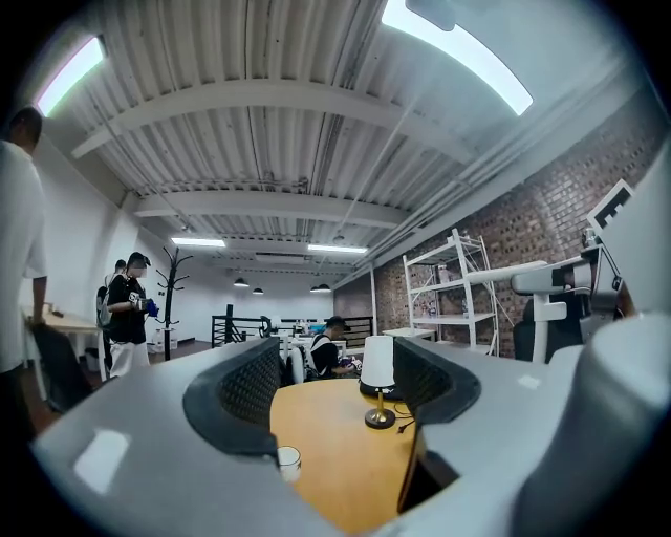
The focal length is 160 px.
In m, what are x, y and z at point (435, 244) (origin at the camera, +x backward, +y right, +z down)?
(-2.387, 1.654, -0.329)

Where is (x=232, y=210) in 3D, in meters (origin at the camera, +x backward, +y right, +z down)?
(-2.004, -1.536, -0.797)

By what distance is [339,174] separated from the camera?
1.947 metres

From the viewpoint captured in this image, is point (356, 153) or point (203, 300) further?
point (203, 300)

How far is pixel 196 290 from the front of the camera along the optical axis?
12.451ft

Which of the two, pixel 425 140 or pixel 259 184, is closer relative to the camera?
pixel 425 140

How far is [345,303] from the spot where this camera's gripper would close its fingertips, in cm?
581.0

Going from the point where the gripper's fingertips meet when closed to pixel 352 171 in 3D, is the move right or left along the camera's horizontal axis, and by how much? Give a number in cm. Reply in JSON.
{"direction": "right", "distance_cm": 20.1}

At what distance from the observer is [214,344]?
3.087 metres

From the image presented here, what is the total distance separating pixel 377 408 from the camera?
0.494 m

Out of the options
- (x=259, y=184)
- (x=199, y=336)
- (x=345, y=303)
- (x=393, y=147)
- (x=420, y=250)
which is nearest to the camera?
(x=393, y=147)

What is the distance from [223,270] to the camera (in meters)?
4.384

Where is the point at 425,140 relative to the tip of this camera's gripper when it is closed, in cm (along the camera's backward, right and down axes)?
(-99.4, 79.5, -119.0)

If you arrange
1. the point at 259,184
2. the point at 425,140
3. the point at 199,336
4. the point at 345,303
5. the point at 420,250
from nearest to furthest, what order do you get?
the point at 425,140 < the point at 259,184 < the point at 420,250 < the point at 199,336 < the point at 345,303

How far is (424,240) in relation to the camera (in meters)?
2.652

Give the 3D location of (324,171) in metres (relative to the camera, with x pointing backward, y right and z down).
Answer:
(-1.891, -0.163, -1.222)

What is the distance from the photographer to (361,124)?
49.70 inches

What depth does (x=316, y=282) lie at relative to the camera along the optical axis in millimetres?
5096

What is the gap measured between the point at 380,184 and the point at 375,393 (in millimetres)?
2381

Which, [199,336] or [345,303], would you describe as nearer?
[199,336]

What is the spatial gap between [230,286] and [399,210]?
16.670 feet

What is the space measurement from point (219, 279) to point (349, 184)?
15.537 feet

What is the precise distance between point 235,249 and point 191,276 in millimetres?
1904

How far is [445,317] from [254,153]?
3086mm

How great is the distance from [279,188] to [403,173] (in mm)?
1778

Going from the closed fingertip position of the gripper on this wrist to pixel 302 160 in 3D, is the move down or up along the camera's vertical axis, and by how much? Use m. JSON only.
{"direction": "up", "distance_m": 1.321}

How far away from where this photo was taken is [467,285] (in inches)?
49.78
